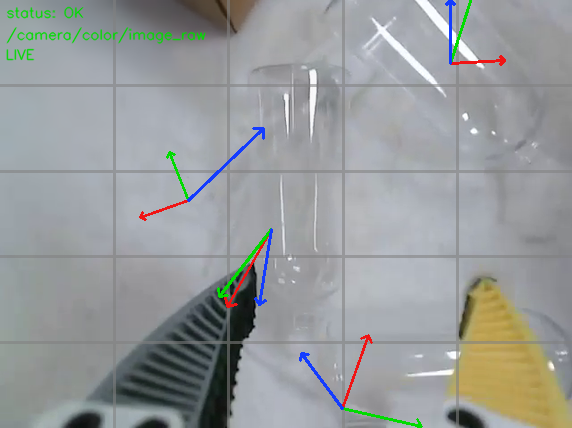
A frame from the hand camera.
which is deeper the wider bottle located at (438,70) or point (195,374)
The wider bottle located at (438,70).

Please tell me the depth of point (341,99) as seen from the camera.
8.1 in.

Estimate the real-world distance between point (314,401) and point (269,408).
0.9 in.

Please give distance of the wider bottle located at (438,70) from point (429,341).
5.2 in.

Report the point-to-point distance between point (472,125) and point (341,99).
2.6 in.

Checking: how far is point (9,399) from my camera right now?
8.4 in.

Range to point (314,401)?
7.6 in.

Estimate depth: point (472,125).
7.7 in.

